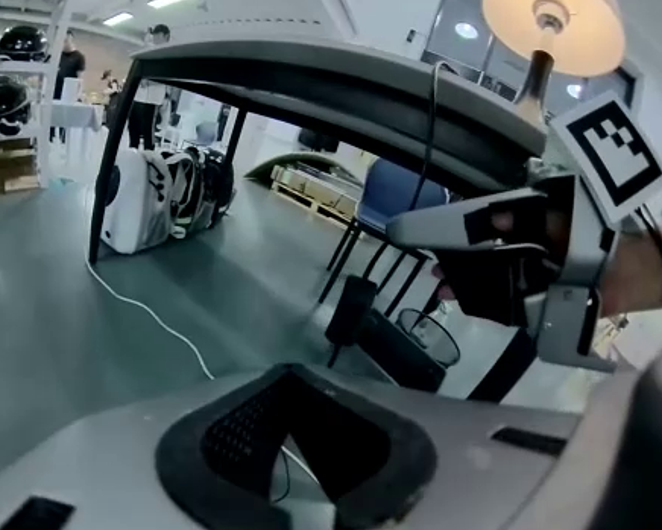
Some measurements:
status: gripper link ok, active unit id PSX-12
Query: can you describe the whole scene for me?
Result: a dark-legged table stands in a large room with a grey-green floor, with bags and a chair around it and a glowing lamp above. a hand-held device with a black and white marker comes in from the right, and part of a grey device fills the bottom. a few people and some shelves are visible in the background.
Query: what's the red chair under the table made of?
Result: the chair there is actually blue, not red, and it looks like it has a plastic seat with dark legs.
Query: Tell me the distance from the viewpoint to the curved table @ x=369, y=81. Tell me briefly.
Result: Looks like 10.0 inches.
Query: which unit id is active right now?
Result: the active unit id is PSX-12.
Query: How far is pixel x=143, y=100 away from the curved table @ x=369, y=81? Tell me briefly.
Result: Somewhere around 109.6 inches.
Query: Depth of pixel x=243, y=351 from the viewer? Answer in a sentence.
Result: It's 25.6 inches away.
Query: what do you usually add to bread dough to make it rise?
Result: yeast
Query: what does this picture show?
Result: it's a tilted wide-angle view of an indoor workspace, with a table, a chair, some bags on the floor and a hand in a gripper-like device.
